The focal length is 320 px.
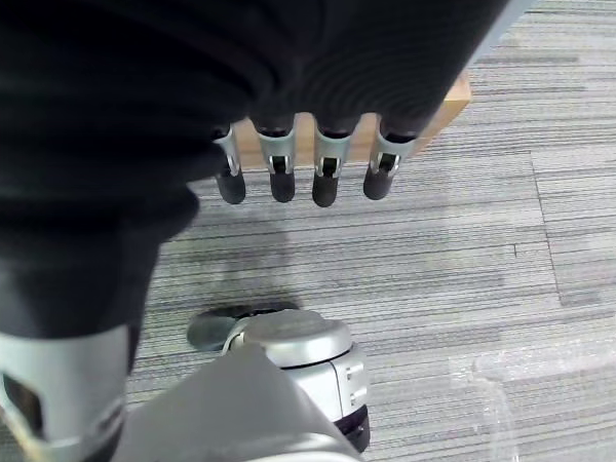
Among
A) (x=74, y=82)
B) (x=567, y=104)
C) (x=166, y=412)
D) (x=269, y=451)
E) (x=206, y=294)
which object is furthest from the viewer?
(x=567, y=104)

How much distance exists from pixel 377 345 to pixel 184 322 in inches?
13.21

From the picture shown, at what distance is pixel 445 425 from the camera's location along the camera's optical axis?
56.5cm

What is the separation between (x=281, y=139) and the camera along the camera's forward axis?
0.140m

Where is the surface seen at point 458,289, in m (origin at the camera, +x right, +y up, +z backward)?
(0.278, -0.108, -0.616)

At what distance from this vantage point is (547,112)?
2.324 ft

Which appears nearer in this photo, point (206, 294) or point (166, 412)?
point (166, 412)

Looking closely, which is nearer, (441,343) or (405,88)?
(405,88)

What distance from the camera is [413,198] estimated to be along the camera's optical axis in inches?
24.85

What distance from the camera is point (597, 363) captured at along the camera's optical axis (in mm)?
613

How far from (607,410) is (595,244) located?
0.304 meters

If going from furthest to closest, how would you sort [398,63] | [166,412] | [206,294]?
1. [206,294]
2. [166,412]
3. [398,63]

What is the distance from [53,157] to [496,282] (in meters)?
0.708

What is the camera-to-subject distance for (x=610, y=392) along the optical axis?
1.973 ft

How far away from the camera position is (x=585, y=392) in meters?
0.598

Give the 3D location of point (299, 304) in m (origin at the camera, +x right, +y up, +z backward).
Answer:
(-0.016, -0.130, -0.569)

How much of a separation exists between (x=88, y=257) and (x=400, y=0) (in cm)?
6.2

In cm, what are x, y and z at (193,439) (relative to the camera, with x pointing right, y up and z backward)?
(-4.4, -8.1, -12.2)

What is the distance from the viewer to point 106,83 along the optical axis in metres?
0.042

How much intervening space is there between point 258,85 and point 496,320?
0.684 meters

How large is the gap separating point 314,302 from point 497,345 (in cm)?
34.3

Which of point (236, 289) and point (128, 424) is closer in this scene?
point (128, 424)

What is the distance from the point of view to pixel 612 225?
675 mm
